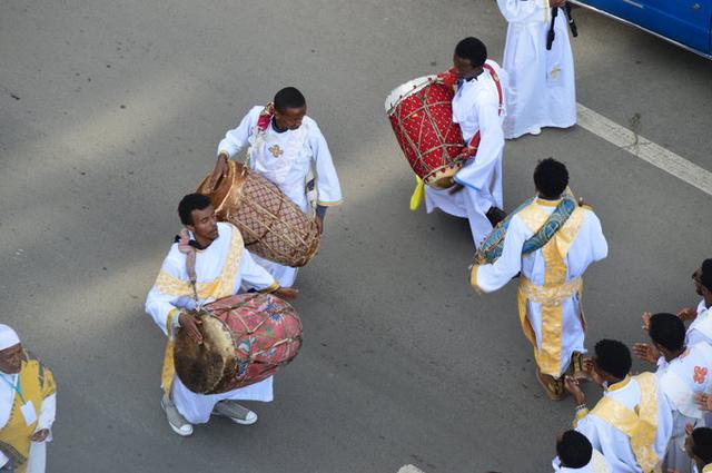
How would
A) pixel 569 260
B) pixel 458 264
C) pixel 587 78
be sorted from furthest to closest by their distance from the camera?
pixel 587 78 > pixel 458 264 > pixel 569 260

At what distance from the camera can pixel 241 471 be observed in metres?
12.0

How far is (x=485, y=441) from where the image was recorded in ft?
40.1

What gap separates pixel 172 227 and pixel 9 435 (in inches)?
177

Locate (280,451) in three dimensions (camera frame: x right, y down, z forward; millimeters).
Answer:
(-455, 1301, 12213)

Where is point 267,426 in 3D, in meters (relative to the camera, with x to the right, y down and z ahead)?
(-0.55, 1.18, 12.47)

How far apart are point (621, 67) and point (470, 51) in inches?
159

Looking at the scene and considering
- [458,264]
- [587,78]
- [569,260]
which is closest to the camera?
[569,260]

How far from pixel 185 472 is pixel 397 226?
331 cm

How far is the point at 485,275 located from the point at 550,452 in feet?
3.78

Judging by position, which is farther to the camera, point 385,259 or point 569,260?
point 385,259

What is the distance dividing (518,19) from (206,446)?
4.56 metres

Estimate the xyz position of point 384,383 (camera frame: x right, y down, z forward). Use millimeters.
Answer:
(180, 932, 12790)

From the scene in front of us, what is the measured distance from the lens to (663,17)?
1634 centimetres

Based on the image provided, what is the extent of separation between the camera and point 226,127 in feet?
52.4

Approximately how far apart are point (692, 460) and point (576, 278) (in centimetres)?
174

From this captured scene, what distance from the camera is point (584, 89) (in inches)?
648

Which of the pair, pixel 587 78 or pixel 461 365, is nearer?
pixel 461 365

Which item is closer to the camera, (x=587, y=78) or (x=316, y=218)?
(x=316, y=218)

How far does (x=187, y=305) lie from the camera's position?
36.5ft

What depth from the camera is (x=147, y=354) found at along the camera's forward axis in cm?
1311

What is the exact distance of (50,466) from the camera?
12.0 metres

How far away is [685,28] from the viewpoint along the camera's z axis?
16.2 meters
